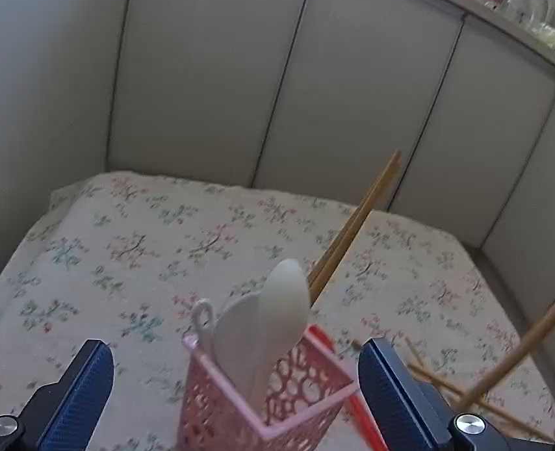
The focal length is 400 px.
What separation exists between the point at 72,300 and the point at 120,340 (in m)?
0.059

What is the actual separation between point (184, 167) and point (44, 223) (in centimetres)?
58.9

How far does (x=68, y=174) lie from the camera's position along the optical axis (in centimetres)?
72.5

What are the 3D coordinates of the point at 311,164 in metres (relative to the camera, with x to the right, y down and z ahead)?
(0.092, -0.161, 1.058)

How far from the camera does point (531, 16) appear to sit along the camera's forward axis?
3.800ft

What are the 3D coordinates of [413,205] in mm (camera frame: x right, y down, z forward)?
(407, -62, 1150)

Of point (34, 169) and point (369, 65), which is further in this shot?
point (369, 65)

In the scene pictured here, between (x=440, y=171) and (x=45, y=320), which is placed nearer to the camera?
(x=45, y=320)

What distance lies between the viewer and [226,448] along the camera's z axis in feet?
0.655

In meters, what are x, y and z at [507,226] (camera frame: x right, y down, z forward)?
(0.750, -0.002, 1.152)

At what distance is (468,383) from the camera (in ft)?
1.257

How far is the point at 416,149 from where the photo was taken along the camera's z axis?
3.449ft

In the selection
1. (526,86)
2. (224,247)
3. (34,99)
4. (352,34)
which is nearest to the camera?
(224,247)

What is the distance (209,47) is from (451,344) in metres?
0.798

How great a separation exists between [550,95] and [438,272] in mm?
868

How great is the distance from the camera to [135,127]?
966mm

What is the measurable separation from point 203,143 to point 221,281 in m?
0.666

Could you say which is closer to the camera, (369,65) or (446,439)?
(446,439)

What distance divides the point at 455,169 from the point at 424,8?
1.540ft

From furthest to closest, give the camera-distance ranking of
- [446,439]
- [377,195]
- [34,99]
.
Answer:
[34,99] > [377,195] > [446,439]

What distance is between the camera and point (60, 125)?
2.043 feet

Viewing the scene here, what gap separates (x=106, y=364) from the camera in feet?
0.324

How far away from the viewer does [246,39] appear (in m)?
0.866
